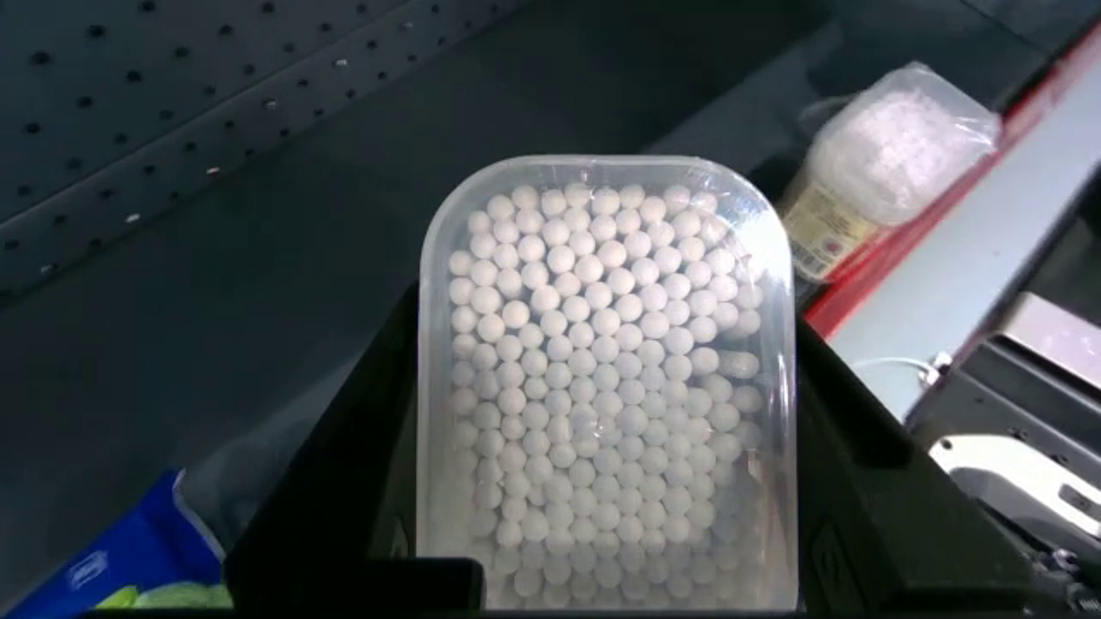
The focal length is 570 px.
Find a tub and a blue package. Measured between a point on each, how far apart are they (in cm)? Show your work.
Tub: pixel (886, 147), depth ~ 25.4 cm
Blue package: pixel (121, 568), depth ~ 21.7 cm
Difference across the image ~ 36.3 cm
Depth difference = 25.4 - 21.7 = 3.7 cm
Distance = sqrt(difference across the image**2 + depth difference**2) = sqrt(36.3**2 + 3.7**2) = 36.5 cm
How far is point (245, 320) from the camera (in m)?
0.303
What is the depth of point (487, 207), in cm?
10.5
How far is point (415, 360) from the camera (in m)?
0.106
